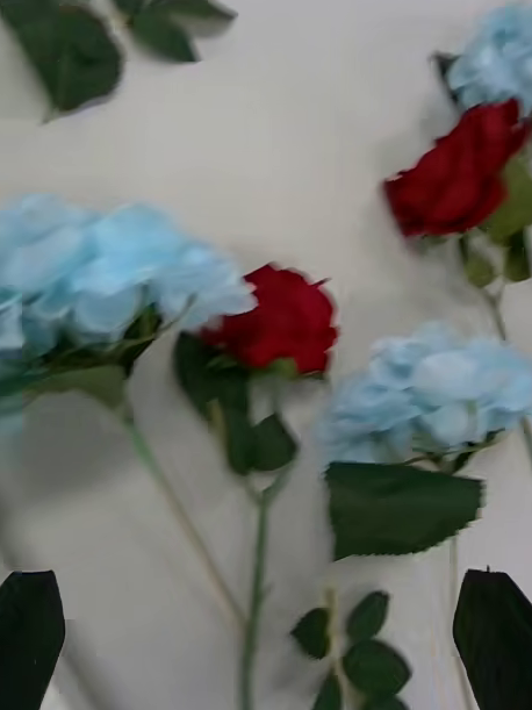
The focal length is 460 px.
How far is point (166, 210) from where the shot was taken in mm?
323

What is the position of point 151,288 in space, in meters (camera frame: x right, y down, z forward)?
(-0.052, -0.030, 0.208)

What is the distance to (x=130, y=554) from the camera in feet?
0.867

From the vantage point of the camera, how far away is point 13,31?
0.911ft

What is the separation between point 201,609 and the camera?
27.3 centimetres

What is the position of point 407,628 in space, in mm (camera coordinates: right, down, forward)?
(102, 199, 327)

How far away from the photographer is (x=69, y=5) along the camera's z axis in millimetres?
302

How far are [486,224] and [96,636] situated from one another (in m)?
0.415

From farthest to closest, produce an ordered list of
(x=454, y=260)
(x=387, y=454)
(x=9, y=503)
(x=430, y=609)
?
(x=454, y=260) → (x=430, y=609) → (x=387, y=454) → (x=9, y=503)

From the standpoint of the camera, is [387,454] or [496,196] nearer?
[387,454]

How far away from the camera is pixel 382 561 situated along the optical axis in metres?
0.331

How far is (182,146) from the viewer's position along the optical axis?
0.341 m

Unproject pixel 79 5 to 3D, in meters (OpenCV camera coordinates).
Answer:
(-0.129, -0.242, 0.312)

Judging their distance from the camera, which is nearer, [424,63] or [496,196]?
[496,196]

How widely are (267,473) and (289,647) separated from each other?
0.364 ft

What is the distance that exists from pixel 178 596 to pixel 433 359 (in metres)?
0.210

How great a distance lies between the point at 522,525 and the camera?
394 millimetres

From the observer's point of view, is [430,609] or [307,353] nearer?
[307,353]

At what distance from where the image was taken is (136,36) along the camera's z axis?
0.343m

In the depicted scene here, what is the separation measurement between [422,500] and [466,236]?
23.3cm

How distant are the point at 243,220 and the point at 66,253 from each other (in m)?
0.188

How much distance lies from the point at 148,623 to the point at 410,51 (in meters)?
0.569

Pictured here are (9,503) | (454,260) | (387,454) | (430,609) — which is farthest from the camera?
(454,260)
